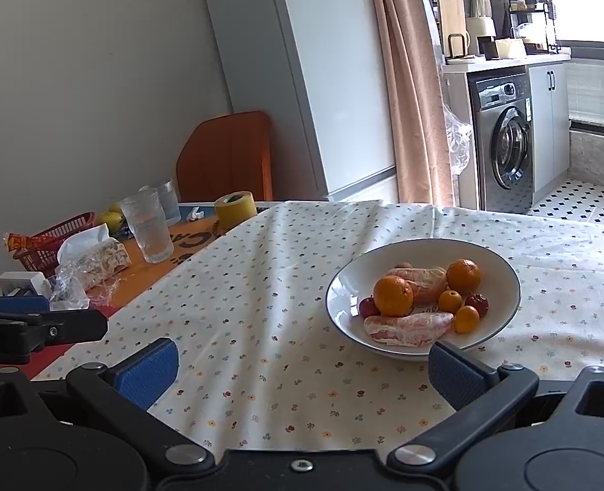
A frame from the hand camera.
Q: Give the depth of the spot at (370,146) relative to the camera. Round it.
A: 1.3 m
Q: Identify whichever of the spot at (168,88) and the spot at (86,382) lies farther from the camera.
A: the spot at (168,88)
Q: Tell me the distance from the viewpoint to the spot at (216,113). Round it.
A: 1.5 m
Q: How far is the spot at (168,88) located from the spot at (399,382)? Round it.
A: 1.4 m
